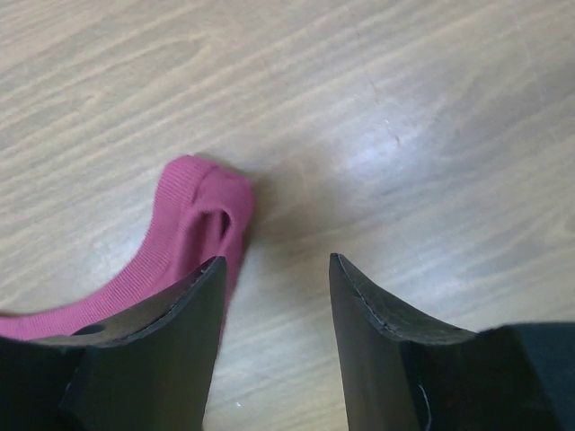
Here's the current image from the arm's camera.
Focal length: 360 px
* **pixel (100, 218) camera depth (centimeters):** 19
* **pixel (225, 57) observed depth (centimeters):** 18
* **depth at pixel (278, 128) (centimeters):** 18
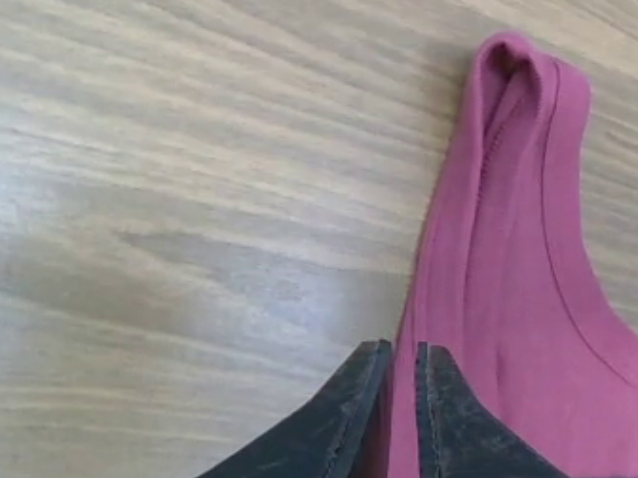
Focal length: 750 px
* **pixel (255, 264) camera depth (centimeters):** 27
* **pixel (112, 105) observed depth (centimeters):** 25
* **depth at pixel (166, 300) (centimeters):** 26
